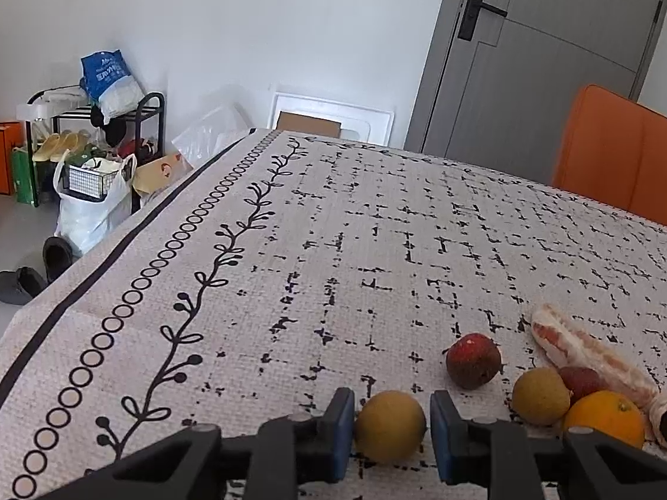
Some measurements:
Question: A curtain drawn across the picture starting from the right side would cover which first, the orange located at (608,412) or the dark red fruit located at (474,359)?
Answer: the orange

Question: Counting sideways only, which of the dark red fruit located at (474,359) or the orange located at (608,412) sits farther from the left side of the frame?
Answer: the orange

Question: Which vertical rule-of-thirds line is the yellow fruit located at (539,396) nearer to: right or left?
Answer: right

